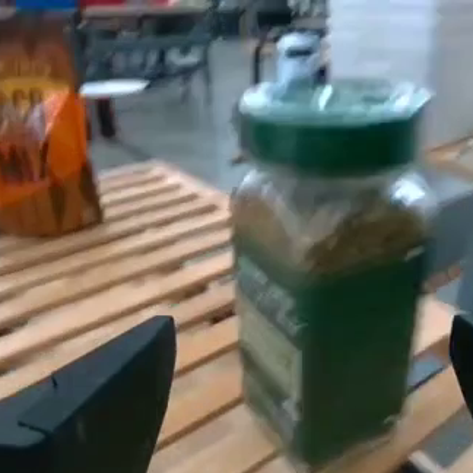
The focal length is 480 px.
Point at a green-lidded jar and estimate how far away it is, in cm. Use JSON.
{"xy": [327, 278], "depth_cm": 10.6}
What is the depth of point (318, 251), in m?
0.104
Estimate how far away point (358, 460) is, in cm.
15.1
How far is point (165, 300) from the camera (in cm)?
23.6
